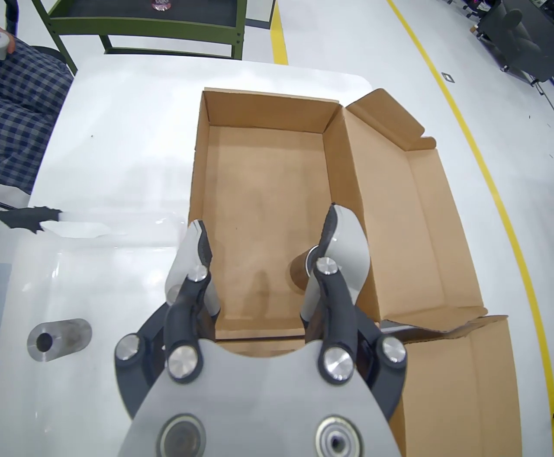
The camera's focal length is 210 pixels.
<question>Estimate the camera's range to pixel column 431, row 41.</question>
<answer>194.5 cm.</answer>
<question>Estimate the camera's range to pixel column 74, row 32.</question>
<answer>60.1 cm.</answer>
<question>Estimate the camera's range to pixel column 264, row 112.</question>
<answer>33.5 cm.</answer>
